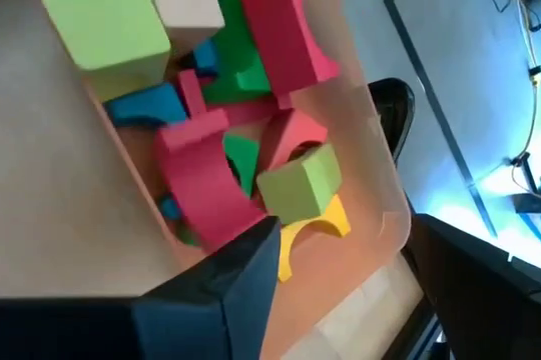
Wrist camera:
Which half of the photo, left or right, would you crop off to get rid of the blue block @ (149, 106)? left
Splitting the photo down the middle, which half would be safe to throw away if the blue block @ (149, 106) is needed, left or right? right
